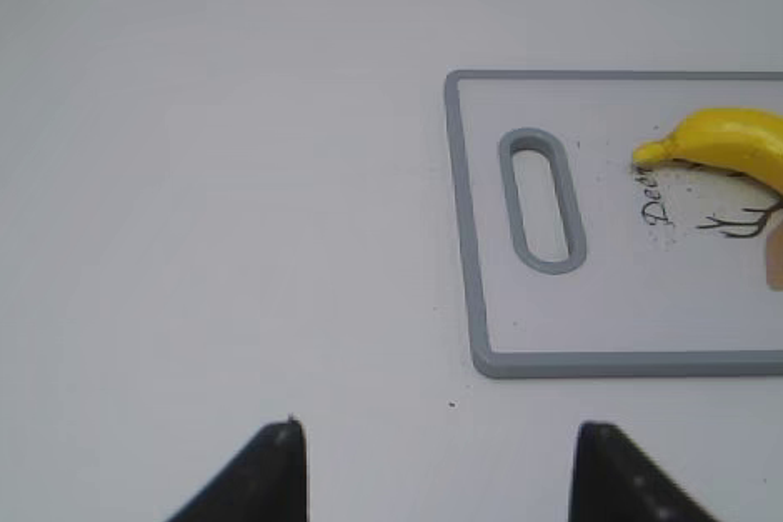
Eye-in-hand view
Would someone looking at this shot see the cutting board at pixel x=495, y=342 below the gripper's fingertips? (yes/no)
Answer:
no
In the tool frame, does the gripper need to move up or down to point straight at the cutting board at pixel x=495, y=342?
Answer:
down
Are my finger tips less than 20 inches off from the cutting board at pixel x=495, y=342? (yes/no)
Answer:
yes
